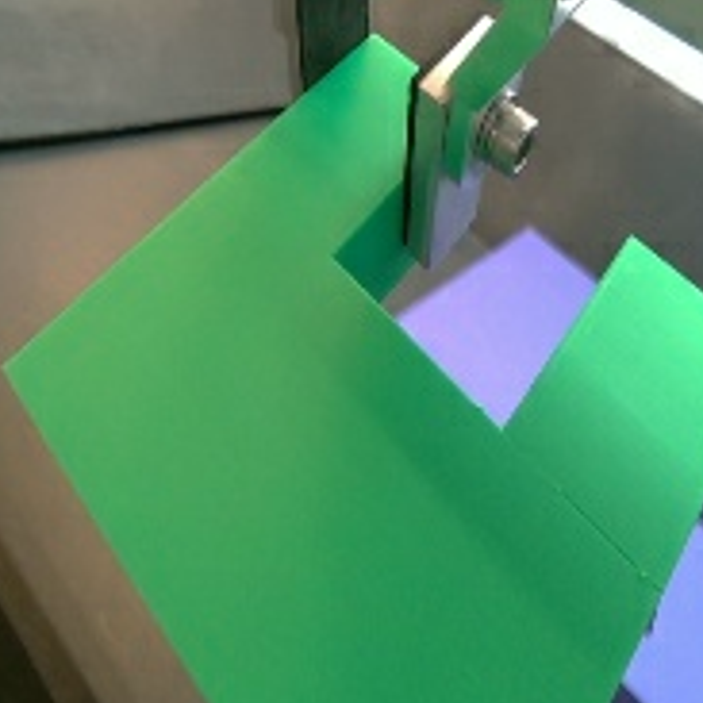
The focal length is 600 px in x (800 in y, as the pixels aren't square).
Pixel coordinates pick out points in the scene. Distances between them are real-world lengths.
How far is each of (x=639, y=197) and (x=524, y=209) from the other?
86mm

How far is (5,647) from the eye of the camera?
14.6 centimetres

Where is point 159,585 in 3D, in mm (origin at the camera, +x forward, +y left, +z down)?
(96, 30, 28)

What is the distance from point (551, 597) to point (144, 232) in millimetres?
299

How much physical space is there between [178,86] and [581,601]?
1.355 ft

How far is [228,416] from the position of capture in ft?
0.351

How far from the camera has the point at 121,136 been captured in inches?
15.61

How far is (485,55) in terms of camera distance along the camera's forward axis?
0.345 feet

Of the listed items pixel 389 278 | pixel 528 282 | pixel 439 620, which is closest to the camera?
pixel 439 620

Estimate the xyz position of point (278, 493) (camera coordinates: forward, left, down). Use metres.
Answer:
(0.102, 0.012, 0.018)

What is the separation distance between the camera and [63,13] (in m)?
0.368

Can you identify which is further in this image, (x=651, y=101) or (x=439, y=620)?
(x=651, y=101)

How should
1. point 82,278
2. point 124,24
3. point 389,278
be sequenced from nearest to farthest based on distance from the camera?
point 389,278, point 82,278, point 124,24

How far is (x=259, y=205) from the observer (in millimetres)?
126

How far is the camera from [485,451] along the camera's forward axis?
10.4cm

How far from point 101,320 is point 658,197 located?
1.411 feet

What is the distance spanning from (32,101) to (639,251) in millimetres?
349

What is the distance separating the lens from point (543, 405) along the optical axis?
0.355 feet

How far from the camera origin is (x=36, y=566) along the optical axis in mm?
204

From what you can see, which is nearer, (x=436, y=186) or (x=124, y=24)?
(x=436, y=186)

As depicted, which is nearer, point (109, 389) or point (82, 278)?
point (109, 389)

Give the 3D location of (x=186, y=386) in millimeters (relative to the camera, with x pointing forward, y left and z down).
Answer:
(109, 30, 5)

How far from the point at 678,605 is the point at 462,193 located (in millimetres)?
164
